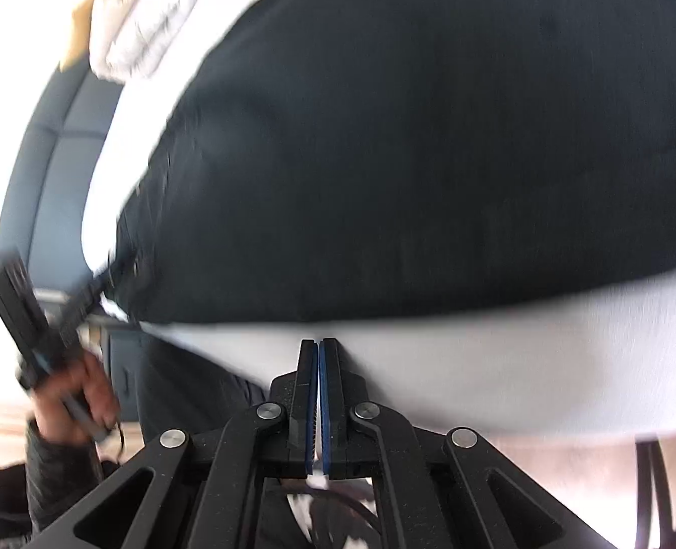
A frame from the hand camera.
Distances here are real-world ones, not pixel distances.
<question>How distant is the spot at (490,424) from the spot at (300,397)?</question>
<answer>~2.5 inches</answer>
<question>Which is further off, the spot at (353,84) or the spot at (543,350)?</question>
<answer>The spot at (353,84)</answer>
<question>Report the depth value at the spot at (300,397).</question>
<answer>~3.6 inches</answer>
<question>What distance separates the spot at (540,410) from the camera?</question>
<answer>~3.1 inches</answer>
<question>What's the depth to the spot at (514,113)?</question>
<answer>~3.1 inches</answer>
<question>When you look at this picture and think about how far things are from the camera, which would you say is nearer, the spot at (277,96) or the spot at (490,424)?</question>
<answer>The spot at (490,424)</answer>
